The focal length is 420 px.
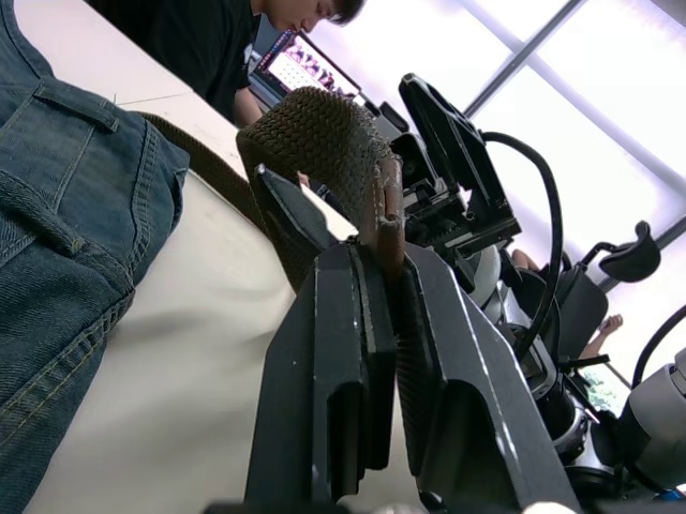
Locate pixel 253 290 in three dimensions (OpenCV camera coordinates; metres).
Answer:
(-0.073, 0.028, 0.352)

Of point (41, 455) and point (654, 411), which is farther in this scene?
point (654, 411)

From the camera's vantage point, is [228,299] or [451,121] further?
[228,299]

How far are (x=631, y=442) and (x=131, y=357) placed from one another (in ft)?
1.122

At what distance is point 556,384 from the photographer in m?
0.304

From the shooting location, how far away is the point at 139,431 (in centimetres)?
19.4

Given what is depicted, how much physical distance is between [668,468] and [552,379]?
0.096 metres

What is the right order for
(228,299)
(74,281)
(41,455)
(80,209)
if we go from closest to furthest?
(41,455) → (74,281) → (80,209) → (228,299)

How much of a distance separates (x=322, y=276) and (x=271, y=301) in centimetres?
29.5

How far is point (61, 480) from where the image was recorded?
160 millimetres

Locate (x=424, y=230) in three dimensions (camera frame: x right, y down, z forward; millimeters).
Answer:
(39, -12, 198)

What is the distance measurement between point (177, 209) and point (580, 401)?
14.20 inches

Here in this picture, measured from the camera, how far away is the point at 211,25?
2.997ft

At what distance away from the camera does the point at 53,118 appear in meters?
0.292

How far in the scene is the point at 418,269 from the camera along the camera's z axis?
0.075 m

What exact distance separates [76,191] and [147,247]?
52 millimetres

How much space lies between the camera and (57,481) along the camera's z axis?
158 mm

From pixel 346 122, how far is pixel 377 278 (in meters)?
0.060

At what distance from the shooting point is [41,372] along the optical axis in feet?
0.529

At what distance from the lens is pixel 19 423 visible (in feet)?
0.482

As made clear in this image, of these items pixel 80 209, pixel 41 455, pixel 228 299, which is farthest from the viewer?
pixel 228 299

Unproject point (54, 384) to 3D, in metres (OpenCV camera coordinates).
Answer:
(-0.112, 0.050, 0.163)
